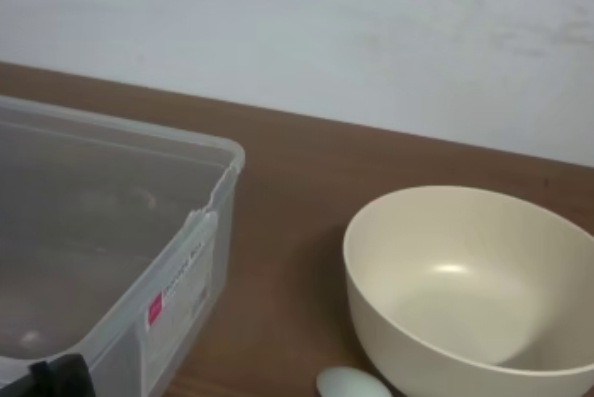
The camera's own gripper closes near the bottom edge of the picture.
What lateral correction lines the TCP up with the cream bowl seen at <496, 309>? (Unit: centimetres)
9.1 centimetres to the right.

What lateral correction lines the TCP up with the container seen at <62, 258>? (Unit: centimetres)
20.2 centimetres to the left.

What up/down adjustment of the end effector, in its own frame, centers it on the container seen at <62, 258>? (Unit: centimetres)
12.8 centimetres down.

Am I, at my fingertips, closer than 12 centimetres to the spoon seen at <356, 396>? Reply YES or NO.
NO.

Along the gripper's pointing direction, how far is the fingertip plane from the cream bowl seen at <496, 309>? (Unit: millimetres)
236 millimetres.

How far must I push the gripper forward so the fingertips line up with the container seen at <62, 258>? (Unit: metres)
0.240 metres.

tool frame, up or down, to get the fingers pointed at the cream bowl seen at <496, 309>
Down.

